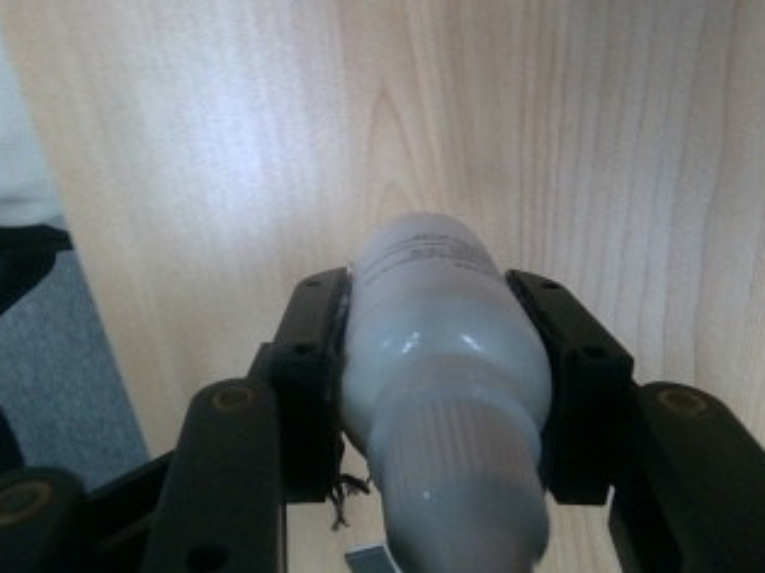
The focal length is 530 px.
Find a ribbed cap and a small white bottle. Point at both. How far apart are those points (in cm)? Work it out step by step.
Ribbed cap: at (450, 457), depth: about 6.0 cm
Small white bottle: at (448, 389), depth: about 6.8 cm
Gap in the image plane: about 0.6 cm
Depth gap = 6.8 - 6.0 = 0.8 cm
Straight-line distance = sqrt(gap in the image plane^2 + depth gap^2) = sqrt(0.6^2 + 0.8^2) = 1.0 cm
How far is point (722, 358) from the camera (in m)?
0.21
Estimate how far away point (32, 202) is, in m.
0.26
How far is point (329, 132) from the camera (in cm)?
18.2
